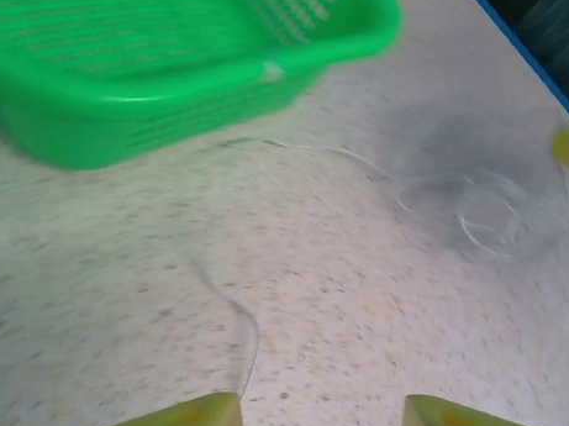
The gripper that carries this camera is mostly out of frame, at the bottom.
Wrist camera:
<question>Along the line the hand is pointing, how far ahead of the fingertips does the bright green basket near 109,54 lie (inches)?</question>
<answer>The bright green basket near 109,54: 9.8 in.</answer>
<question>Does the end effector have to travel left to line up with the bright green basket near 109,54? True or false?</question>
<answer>True</answer>
